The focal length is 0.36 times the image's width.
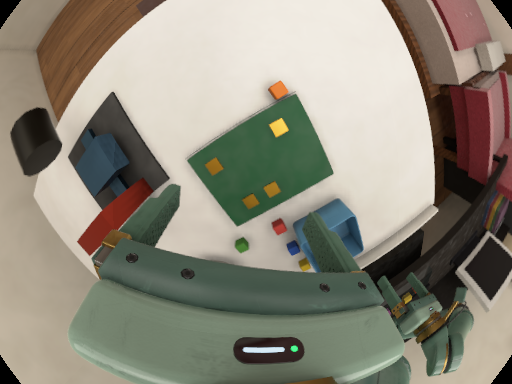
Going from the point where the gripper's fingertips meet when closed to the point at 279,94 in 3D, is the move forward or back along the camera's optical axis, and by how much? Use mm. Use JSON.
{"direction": "forward", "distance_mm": 127}

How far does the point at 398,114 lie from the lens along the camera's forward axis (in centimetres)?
31.6

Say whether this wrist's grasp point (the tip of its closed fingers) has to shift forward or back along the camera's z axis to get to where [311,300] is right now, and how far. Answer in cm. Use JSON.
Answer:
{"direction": "back", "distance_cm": 9.8}

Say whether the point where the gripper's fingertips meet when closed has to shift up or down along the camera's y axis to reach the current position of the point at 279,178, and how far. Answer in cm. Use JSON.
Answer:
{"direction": "up", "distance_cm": 4.1}

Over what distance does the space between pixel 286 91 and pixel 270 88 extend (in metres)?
0.03

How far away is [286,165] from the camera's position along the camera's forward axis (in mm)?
347

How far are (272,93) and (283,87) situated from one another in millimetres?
22

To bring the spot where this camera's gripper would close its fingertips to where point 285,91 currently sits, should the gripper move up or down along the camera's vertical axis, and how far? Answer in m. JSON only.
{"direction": "up", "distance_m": 0.186}

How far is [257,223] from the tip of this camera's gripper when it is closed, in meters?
0.27

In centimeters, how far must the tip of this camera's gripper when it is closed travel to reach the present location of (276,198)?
23.0

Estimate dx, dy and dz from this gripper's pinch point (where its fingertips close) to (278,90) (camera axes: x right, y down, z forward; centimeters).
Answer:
(4.7, -18.7, 12.4)

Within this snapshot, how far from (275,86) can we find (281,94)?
1.7cm

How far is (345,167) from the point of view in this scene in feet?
1.21

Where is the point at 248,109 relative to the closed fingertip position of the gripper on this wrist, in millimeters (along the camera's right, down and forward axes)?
(-5, -165, 159)

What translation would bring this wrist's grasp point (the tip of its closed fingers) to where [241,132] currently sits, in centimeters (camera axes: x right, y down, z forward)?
(-1.7, -12.2, 16.5)

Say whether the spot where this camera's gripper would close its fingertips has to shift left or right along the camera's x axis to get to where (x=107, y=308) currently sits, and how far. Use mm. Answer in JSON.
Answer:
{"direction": "left", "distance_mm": 30}

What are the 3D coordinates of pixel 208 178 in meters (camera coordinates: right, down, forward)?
(-0.093, -0.026, 0.350)

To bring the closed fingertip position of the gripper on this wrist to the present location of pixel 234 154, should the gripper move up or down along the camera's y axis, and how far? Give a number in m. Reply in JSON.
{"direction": "up", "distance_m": 0.084}

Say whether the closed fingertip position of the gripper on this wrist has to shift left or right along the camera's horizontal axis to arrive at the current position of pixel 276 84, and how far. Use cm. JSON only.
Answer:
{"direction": "right", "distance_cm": 4.4}

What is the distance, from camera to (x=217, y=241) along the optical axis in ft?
1.41
